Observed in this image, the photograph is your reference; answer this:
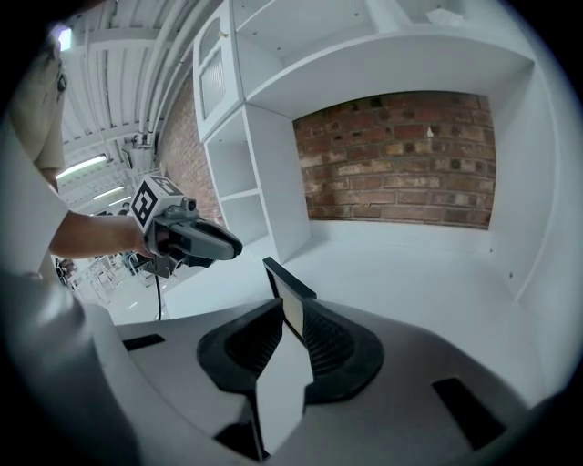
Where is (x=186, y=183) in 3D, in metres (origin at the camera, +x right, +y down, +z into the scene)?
(-1.428, -0.657, 1.526)

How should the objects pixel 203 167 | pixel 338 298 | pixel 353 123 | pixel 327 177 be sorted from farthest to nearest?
pixel 203 167, pixel 327 177, pixel 353 123, pixel 338 298

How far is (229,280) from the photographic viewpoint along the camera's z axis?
0.43 meters

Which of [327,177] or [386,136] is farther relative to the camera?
[327,177]

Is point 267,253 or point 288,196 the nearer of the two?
point 288,196

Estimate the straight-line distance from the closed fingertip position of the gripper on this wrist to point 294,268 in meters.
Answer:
0.34

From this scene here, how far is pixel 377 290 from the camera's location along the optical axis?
286 mm

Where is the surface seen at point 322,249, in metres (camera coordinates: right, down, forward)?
(0.115, 0.067, 0.511)

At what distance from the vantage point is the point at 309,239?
607mm

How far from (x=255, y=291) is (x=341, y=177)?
0.53m

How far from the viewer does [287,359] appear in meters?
0.19

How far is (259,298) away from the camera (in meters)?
0.34

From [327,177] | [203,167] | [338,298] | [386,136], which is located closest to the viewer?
[338,298]

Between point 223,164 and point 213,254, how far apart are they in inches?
20.13

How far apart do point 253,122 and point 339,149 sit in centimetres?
34.4

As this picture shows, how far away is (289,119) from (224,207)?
0.45m

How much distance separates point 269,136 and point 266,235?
1.585 feet

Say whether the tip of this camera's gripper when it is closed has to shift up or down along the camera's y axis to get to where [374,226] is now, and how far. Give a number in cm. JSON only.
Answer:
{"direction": "up", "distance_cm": 7.5}

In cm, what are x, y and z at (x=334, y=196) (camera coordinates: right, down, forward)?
(18.7, -16.0, 58.4)

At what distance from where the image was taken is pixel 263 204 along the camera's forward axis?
39.4 centimetres

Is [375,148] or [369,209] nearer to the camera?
[375,148]

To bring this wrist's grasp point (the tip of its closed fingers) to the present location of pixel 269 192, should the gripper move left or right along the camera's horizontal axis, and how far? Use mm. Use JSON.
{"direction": "left", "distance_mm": 63}

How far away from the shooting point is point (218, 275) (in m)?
0.47

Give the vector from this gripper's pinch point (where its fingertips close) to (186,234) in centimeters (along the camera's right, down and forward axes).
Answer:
(-14.0, -5.0, 5.7)

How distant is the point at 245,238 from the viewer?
25.98 inches

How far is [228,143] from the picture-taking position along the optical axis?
1.706 ft

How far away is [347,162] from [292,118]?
0.28m
